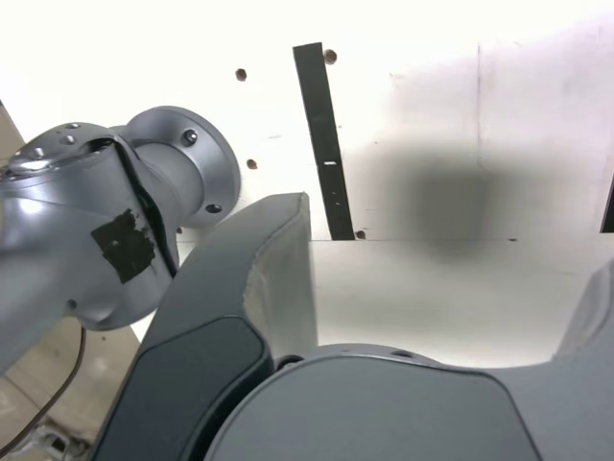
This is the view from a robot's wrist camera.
length of the thin black strip at pixel [308, 55] (centimetres) = 14.8
required jaw opening for the thin black strip at pixel [308, 55] (centimetres) = 1.9
